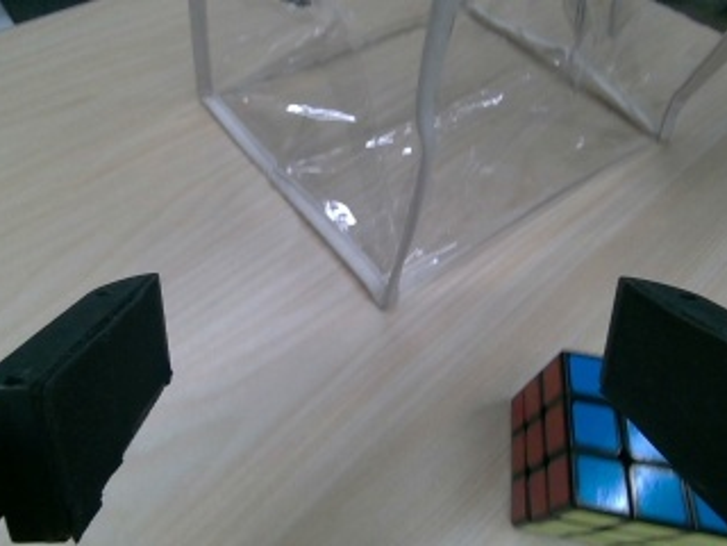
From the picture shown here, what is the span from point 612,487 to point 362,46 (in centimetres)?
34.0

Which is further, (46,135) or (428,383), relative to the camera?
(46,135)

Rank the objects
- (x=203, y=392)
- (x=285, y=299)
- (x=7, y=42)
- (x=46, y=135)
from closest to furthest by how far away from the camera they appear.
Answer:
(x=203, y=392) < (x=285, y=299) < (x=46, y=135) < (x=7, y=42)

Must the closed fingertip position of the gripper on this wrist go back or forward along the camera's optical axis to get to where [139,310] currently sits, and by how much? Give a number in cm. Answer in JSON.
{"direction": "back", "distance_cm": 3.3}

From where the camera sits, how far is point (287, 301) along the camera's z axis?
253mm

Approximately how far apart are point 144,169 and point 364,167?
0.446ft

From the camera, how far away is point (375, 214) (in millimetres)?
290

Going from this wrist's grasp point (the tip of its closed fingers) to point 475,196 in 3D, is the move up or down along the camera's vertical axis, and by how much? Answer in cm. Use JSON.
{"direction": "up", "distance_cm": 5.3}

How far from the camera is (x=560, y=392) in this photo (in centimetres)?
18.2

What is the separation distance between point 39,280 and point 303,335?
5.54 inches

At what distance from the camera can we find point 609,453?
16.6 centimetres

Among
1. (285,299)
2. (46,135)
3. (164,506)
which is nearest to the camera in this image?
(164,506)

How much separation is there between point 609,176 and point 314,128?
19.5 cm

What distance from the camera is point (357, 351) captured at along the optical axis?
24.2cm

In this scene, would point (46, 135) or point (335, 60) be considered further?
point (335, 60)

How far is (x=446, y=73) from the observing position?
37.2 centimetres

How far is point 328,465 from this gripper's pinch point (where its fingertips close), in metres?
0.126

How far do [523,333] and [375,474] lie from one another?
105 millimetres

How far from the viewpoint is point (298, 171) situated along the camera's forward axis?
0.994 feet

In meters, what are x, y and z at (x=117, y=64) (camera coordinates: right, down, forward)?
(-0.180, -0.151, 0.347)

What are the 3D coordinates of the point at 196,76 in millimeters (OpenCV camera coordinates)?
(-118, -139, 340)

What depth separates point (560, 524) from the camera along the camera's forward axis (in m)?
0.181

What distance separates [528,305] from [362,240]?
0.096m

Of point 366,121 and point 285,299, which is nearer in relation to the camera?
point 285,299

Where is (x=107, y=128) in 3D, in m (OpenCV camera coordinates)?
(-0.166, -0.094, 0.310)

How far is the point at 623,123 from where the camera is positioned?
1.168 feet

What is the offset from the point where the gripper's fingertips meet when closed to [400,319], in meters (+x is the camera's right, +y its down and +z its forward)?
(0.014, 0.017, 0.141)
